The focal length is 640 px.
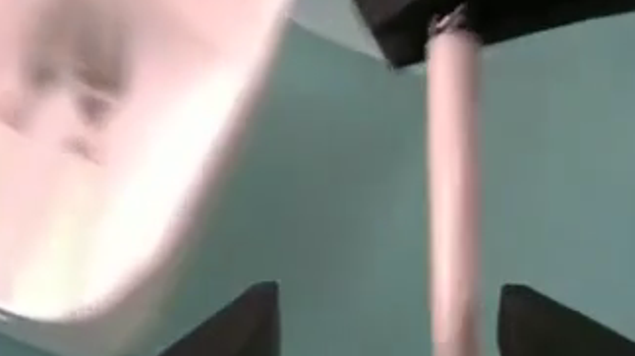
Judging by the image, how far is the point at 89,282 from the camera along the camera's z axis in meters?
0.270

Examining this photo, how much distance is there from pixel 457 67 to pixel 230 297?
0.186m

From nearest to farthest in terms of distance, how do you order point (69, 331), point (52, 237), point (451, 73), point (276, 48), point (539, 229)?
point (451, 73) < point (69, 331) < point (52, 237) < point (539, 229) < point (276, 48)

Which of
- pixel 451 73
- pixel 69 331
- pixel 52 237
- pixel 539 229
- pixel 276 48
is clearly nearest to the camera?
pixel 451 73

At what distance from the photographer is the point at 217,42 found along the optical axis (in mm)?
330

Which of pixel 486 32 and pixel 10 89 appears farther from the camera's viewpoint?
pixel 10 89

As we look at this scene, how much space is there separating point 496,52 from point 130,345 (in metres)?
0.267

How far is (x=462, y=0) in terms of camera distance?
0.118m

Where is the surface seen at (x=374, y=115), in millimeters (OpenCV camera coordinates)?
(31, -34, 345)

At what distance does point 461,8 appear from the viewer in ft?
0.393

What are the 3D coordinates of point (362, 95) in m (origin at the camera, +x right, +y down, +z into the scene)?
(0.025, -0.045, 0.351)

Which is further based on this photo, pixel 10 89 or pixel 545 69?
pixel 545 69

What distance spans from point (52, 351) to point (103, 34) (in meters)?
0.163

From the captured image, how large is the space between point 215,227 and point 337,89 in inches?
4.21

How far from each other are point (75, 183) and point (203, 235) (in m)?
0.063

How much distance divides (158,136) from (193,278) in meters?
0.077

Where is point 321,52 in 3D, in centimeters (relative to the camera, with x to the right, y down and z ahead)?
(0.2, -7.1, 36.4)

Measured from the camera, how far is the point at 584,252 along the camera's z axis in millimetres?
318

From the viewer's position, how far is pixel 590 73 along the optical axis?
0.385 metres

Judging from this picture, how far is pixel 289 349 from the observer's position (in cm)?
26.8

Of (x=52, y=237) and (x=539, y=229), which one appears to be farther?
(x=539, y=229)

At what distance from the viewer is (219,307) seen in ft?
0.899

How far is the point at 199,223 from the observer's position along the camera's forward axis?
29.5 centimetres
